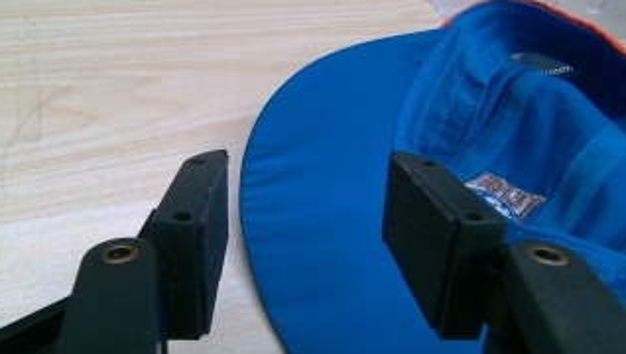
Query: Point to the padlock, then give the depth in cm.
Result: no padlock visible
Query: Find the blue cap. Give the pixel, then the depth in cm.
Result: (335,246), 16.6 cm
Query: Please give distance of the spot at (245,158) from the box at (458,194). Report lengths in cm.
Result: no box in this image
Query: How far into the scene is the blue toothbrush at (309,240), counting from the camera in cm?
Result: not in view
